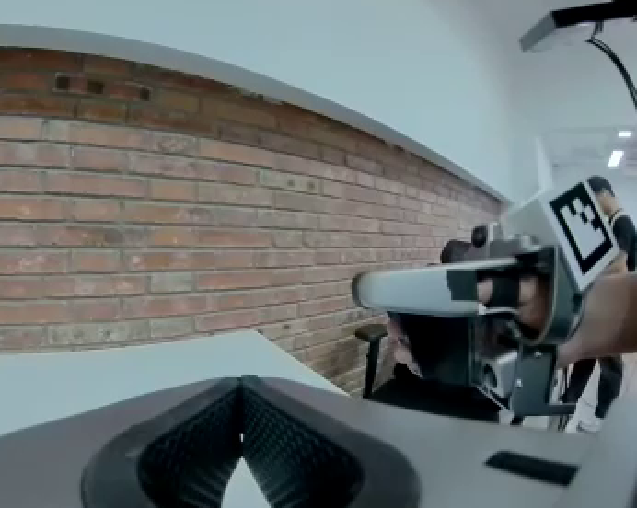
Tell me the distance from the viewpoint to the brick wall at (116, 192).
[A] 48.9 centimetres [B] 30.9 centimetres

[A]

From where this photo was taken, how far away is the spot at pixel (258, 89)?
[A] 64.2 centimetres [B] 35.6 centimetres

[A]

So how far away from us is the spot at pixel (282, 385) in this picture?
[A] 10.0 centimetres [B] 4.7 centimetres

[A]

